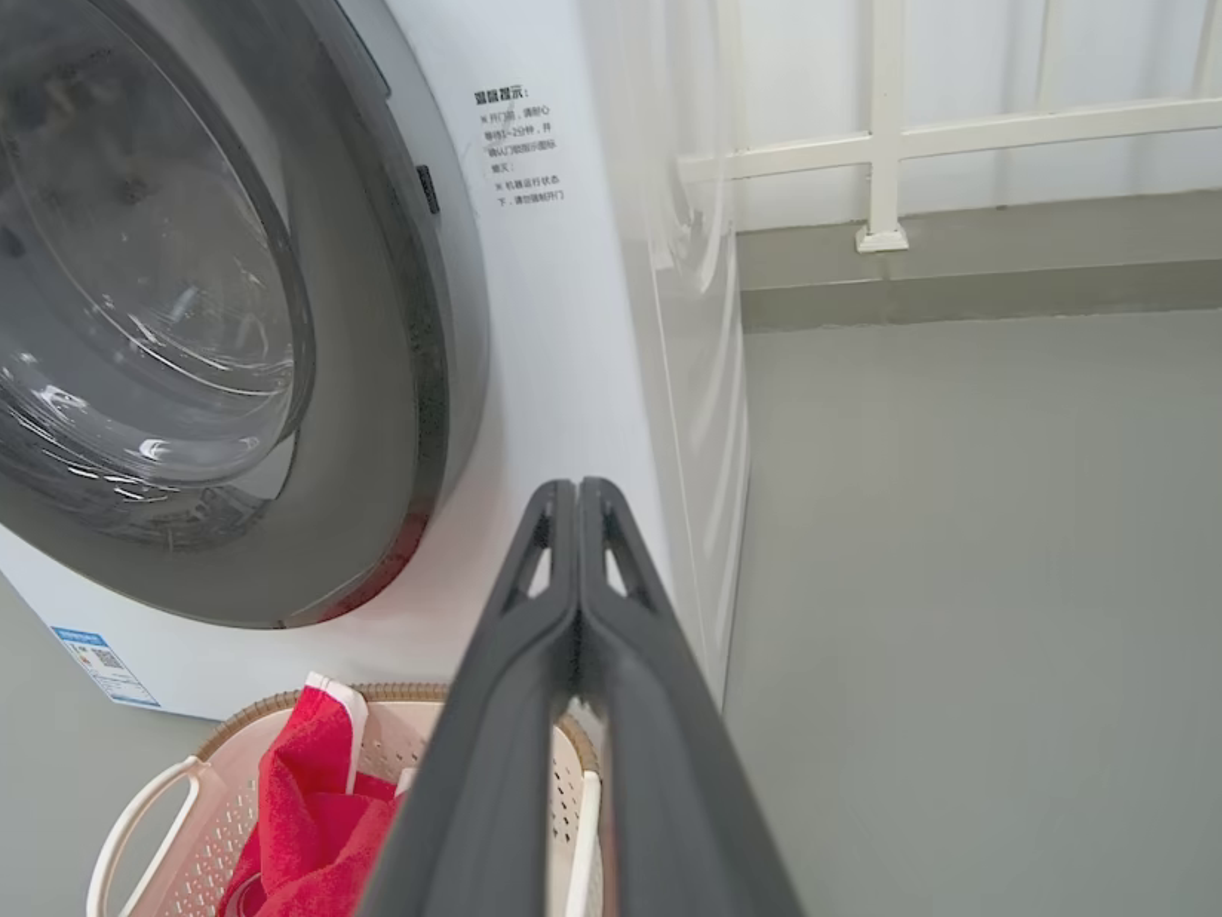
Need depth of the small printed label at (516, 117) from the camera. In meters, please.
It's roughly 0.304 meters from the lens.
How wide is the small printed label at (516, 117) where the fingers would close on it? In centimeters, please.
My estimate is 3.1 centimeters.
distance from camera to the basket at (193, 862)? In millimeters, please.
I'd estimate 508 millimeters.
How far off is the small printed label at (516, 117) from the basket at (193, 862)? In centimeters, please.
Roughly 53.8 centimeters in a straight line.
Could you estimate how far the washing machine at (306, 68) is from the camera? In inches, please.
Maybe 10.8 inches.
